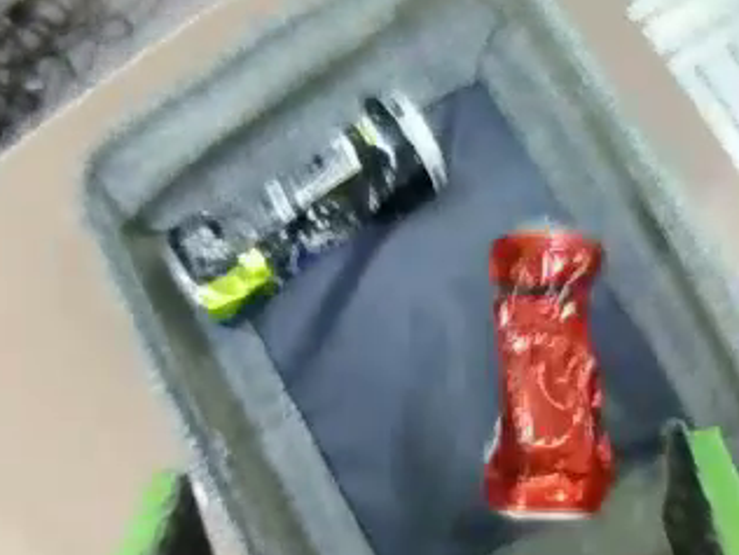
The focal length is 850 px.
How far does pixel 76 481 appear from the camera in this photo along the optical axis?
0.44 m

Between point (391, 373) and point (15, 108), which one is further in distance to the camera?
point (15, 108)

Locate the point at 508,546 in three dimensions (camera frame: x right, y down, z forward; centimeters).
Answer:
(6.4, 12.5, 37.8)

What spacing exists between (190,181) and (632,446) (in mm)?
245

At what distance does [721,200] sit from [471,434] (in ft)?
0.54

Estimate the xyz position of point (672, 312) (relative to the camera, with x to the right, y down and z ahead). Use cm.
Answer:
(14.1, 1.7, 37.7)

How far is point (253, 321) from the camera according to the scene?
1.374 ft

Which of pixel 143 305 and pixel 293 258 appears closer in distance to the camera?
pixel 143 305

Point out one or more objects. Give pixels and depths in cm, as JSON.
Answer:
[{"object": "basket", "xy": [150, 263], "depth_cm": 39.7}, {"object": "red can", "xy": [546, 366], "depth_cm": 34.4}, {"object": "black can", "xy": [314, 207], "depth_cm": 38.4}]

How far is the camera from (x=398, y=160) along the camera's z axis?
379mm

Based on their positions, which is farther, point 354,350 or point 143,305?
point 354,350

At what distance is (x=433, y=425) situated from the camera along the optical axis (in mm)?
395

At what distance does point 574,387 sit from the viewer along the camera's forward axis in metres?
0.34

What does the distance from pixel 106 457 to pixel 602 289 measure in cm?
27.0

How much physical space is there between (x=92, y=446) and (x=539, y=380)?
0.24 meters

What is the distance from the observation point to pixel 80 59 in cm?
148.8

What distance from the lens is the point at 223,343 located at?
0.41 metres

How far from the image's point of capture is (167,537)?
0.12 metres
